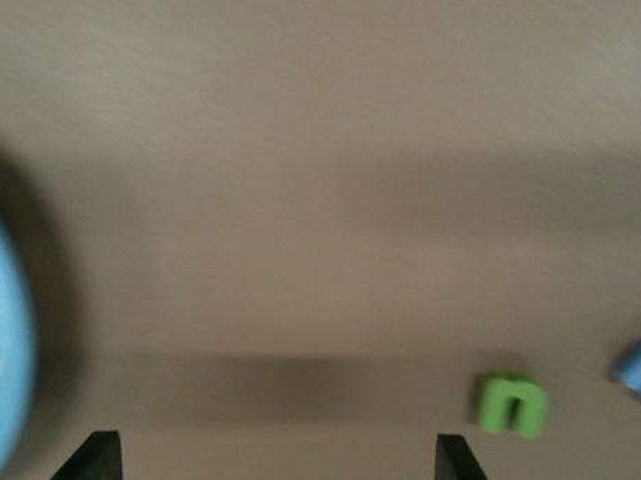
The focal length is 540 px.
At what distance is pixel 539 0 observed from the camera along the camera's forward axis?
187mm

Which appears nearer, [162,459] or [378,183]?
[378,183]

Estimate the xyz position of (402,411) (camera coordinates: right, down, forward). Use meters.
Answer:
(0.034, 0.071, 0.219)

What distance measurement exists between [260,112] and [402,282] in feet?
0.27

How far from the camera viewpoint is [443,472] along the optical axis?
0.14 m

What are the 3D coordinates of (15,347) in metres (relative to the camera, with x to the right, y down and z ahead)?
(-0.114, 0.040, 0.196)

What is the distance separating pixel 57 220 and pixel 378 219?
126mm

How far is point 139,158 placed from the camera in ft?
0.67

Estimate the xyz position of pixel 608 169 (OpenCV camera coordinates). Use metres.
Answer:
(0.105, -0.026, 0.197)

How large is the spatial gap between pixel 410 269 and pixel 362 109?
0.06 m

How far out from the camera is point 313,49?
19.3cm

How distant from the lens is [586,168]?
0.20 metres

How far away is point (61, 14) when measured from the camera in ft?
0.64

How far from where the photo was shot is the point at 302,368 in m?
0.22

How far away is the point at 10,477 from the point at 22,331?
0.299ft

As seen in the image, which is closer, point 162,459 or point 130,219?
point 130,219

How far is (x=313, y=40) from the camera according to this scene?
0.633ft

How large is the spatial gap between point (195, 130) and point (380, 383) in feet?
0.40

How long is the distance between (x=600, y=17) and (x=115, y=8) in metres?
0.17

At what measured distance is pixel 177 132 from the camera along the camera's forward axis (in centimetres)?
20.1
